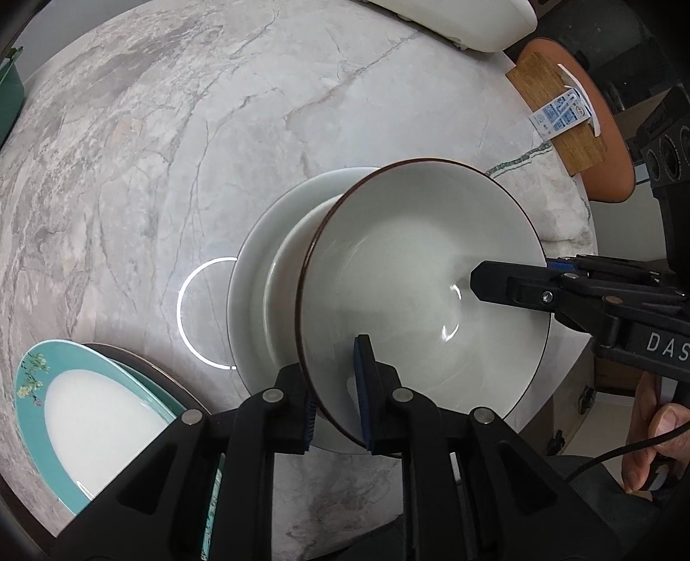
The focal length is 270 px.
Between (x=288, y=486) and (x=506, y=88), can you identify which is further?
(x=506, y=88)

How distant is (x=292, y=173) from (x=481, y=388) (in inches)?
6.75

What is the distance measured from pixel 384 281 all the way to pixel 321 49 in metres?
0.23

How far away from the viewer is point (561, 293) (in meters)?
0.07

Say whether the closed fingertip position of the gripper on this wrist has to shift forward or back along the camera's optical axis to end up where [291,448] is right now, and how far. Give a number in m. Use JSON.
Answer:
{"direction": "back", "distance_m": 0.069}

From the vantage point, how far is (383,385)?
0.08m

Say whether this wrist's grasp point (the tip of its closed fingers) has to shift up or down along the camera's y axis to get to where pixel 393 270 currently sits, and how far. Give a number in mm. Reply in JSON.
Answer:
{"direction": "up", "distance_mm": 38}

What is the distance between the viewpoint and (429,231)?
122 mm

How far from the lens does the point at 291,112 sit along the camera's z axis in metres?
0.17

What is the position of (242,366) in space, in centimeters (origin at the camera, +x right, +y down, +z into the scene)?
(-4.0, 3.7, 10.1)

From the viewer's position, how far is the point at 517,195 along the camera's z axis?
217 mm

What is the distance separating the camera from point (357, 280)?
117mm

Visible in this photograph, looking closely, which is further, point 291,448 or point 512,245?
point 512,245

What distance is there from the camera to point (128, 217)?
0.13 m

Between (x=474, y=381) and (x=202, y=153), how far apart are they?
0.715 ft

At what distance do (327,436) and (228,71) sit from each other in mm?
266

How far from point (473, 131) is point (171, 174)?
0.911ft

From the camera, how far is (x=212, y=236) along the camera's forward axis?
14.7 cm

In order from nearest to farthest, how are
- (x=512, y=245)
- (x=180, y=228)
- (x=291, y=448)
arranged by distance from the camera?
1. (x=291, y=448)
2. (x=512, y=245)
3. (x=180, y=228)

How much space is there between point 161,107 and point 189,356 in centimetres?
18.6

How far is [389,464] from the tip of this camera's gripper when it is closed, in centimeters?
12.3

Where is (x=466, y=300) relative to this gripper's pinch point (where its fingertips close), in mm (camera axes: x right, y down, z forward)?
(71, -22, 3)

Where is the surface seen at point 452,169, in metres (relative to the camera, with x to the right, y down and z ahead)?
(0.049, -0.046, 0.099)

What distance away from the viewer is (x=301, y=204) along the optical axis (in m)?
0.12

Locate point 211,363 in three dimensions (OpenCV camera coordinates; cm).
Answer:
(-7.5, 5.1, 14.0)

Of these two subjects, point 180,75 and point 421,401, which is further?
point 180,75

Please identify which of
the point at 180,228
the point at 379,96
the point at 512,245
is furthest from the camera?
the point at 379,96
